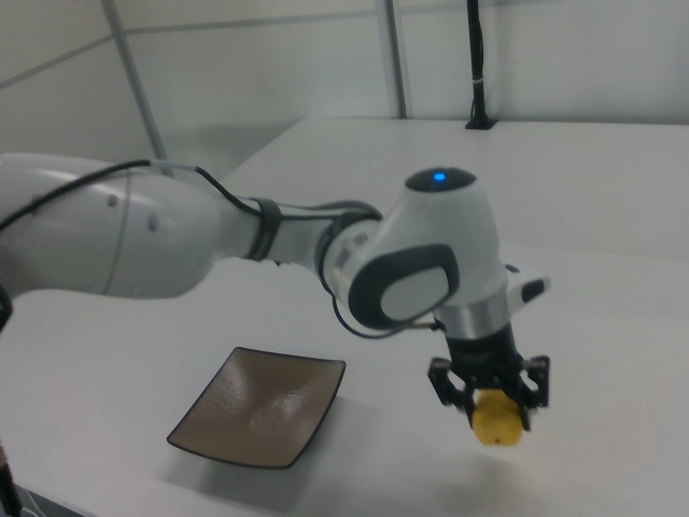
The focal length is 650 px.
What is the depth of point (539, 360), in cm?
74.4
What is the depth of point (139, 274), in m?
0.506
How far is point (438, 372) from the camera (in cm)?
77.9
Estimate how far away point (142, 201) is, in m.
0.502
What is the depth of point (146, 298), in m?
0.535
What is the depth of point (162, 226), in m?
0.505
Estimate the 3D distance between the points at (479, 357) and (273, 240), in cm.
25.5
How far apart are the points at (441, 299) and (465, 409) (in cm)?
22.5
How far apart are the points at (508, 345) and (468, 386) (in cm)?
8.2
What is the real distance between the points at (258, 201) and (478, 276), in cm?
23.3
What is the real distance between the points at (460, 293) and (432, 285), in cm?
5.5
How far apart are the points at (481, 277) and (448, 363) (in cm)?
16.5
